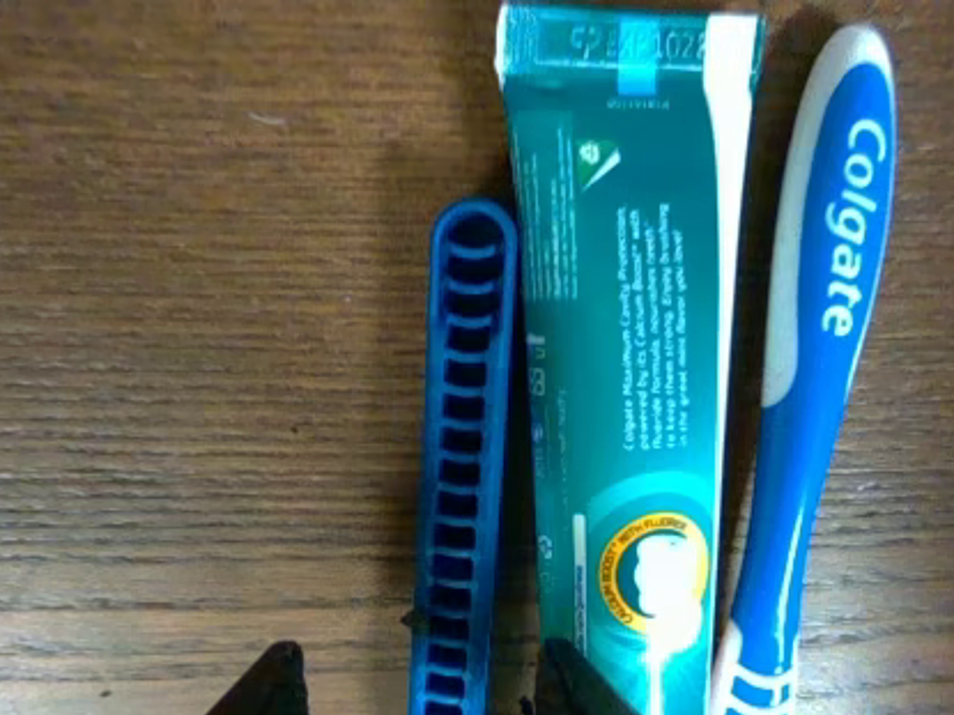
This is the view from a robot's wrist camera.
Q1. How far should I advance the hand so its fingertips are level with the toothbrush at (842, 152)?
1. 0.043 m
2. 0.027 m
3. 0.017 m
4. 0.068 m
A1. 2

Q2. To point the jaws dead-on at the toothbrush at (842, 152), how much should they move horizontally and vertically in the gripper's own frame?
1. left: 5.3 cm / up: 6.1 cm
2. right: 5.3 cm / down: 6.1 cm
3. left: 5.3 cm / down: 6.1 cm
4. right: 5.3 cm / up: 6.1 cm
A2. 4

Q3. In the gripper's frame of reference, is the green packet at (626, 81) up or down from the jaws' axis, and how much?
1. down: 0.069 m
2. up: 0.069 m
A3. 2

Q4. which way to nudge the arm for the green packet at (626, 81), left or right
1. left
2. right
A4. 2

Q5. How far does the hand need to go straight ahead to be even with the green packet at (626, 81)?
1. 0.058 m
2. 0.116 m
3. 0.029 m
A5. 3

